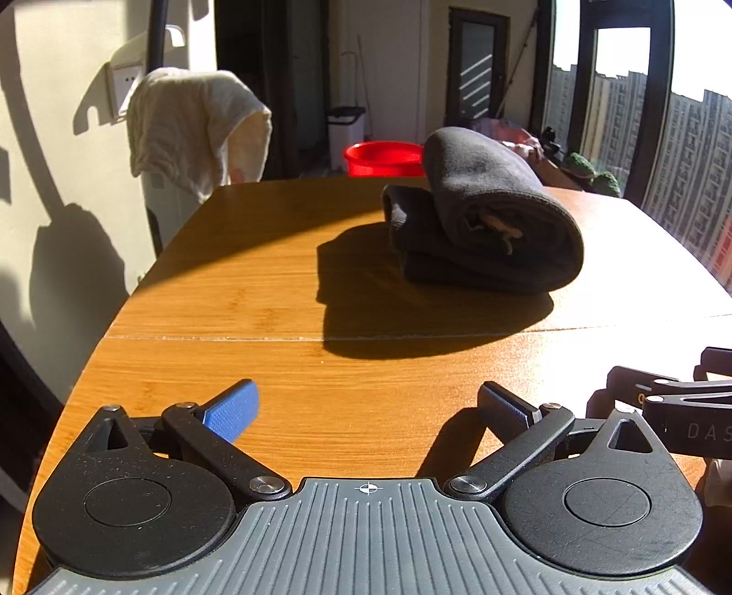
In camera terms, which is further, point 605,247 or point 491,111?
point 491,111

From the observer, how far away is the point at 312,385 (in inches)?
6.49

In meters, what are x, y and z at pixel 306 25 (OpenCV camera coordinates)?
(-0.399, -1.759, 1.624)

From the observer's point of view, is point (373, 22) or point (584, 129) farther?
point (373, 22)

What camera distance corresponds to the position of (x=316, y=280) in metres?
0.233

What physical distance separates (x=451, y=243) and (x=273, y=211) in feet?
0.635

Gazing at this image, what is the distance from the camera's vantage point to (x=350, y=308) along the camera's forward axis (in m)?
0.210

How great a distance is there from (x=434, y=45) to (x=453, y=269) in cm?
242.4

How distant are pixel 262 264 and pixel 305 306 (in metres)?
0.062

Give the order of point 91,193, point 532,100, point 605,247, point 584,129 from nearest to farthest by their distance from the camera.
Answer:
point 605,247 < point 91,193 < point 584,129 < point 532,100

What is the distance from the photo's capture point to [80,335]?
42.9cm

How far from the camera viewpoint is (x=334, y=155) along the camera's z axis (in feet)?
6.331

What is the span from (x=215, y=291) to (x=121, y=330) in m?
0.076

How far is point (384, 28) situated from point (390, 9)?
15.5 cm

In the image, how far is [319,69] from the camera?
192.7 centimetres

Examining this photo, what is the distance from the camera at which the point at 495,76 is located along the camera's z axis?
192.3cm

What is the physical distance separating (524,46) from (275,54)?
1.721 metres

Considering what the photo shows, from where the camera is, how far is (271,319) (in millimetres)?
202

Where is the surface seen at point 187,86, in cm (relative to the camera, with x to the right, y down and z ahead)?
(-22.5, -26.8, 31.8)

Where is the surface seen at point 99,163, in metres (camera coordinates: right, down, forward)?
(-0.472, -0.243, 0.423)

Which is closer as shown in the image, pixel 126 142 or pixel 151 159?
pixel 151 159

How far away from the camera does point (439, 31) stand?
5.813ft

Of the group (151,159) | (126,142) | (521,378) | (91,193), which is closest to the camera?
(521,378)
